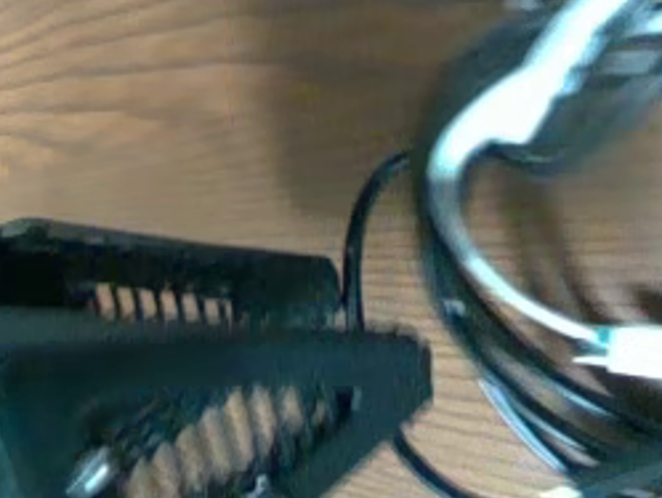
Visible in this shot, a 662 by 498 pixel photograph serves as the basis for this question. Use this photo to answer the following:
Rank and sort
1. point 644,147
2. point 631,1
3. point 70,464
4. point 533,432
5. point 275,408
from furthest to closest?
point 533,432, point 644,147, point 631,1, point 275,408, point 70,464

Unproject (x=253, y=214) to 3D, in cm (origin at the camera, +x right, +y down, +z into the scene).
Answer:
(-2.6, -1.2, 28.8)

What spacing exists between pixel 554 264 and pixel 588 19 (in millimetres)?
59

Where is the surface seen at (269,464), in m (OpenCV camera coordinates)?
(-0.011, 0.037, 0.147)

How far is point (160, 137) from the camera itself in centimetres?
32.7

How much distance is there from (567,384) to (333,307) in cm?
5.6

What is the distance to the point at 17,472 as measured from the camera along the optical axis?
11.7 centimetres

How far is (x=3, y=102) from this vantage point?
0.442m

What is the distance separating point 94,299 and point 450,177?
0.089 m

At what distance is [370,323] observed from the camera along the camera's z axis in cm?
25.3

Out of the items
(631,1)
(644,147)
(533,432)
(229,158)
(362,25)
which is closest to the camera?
(631,1)

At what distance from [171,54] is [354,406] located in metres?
0.203

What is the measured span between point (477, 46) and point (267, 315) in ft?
0.264

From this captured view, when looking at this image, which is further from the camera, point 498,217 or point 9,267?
point 498,217

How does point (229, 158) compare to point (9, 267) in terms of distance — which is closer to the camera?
point (9, 267)

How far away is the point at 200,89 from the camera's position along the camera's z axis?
0.304 meters

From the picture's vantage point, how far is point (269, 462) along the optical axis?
0.147 meters

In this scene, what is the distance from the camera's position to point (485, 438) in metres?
0.226

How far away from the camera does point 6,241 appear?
19.0cm

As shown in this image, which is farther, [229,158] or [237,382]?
[229,158]

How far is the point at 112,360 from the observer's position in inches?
4.90

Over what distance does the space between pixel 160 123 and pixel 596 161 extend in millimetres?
181

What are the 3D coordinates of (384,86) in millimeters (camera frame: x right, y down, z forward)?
(14, -44, 239)
